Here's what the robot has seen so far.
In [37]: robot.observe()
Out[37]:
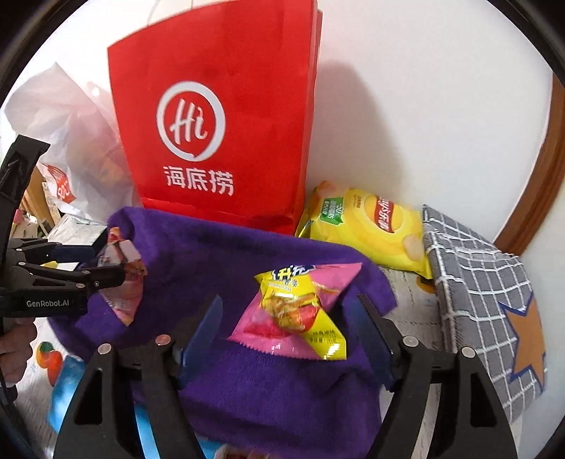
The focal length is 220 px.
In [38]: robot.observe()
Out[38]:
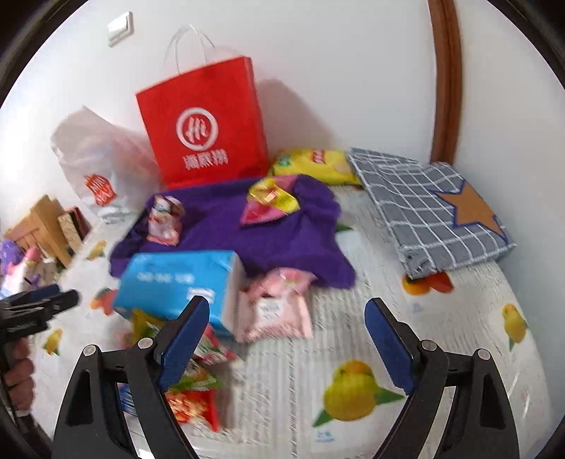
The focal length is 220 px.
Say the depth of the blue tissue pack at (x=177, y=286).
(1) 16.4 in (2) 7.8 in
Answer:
2
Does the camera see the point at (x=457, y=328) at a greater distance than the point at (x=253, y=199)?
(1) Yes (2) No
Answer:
2
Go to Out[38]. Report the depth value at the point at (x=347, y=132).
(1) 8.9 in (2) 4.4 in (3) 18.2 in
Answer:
3
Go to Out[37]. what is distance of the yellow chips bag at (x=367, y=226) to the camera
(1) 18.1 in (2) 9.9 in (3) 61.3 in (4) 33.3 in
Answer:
2
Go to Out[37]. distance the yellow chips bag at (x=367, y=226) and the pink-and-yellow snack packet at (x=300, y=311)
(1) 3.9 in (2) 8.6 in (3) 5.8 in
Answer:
3
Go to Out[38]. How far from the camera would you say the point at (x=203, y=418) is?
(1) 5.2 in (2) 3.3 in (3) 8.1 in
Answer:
1
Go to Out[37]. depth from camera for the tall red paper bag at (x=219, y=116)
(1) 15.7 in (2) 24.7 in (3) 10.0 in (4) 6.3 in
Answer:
4
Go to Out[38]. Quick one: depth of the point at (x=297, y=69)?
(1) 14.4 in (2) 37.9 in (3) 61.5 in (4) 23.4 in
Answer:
1
